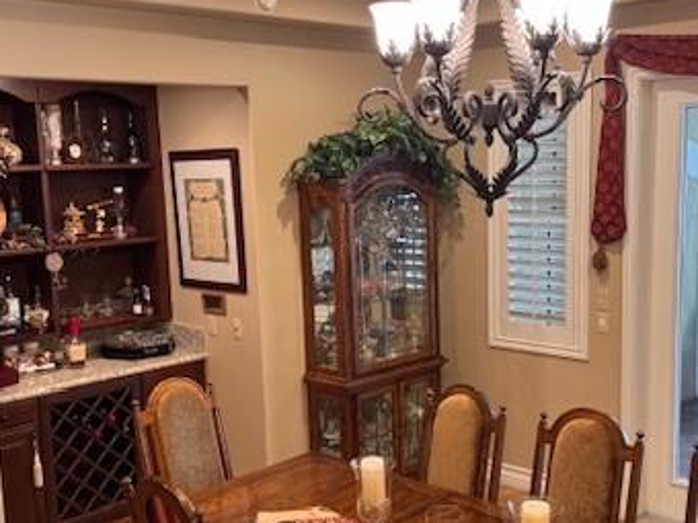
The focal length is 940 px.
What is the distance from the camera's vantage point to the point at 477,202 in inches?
211

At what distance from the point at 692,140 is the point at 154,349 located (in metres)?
3.00

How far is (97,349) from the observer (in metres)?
5.33

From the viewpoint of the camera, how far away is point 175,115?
5.28 metres

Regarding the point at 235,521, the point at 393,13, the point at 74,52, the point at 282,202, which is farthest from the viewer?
the point at 282,202

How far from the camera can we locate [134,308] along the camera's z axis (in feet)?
18.2

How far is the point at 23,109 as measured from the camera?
16.5 feet

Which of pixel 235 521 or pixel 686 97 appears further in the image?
pixel 686 97

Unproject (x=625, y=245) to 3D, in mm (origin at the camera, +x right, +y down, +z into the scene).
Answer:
(1373, -80, 4661)

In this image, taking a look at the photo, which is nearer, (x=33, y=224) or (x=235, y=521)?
(x=235, y=521)

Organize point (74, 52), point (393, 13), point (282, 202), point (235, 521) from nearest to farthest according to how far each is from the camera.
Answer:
point (393, 13) < point (235, 521) < point (74, 52) < point (282, 202)

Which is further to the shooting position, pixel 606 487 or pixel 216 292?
pixel 216 292

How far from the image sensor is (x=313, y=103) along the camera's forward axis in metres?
5.02

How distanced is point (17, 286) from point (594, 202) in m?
3.12

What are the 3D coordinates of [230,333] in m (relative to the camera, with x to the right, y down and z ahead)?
(-0.64, 0.39, 5.12)

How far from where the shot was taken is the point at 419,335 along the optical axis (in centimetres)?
524

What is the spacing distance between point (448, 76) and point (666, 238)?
2.42 metres

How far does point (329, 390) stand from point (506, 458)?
1239mm

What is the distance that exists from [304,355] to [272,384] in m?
0.25

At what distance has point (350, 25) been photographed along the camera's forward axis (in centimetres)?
479

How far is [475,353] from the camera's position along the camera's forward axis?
17.9ft

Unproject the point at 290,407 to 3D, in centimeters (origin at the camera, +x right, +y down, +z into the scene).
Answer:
(-31, 78, 499)

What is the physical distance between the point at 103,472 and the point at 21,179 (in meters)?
1.64
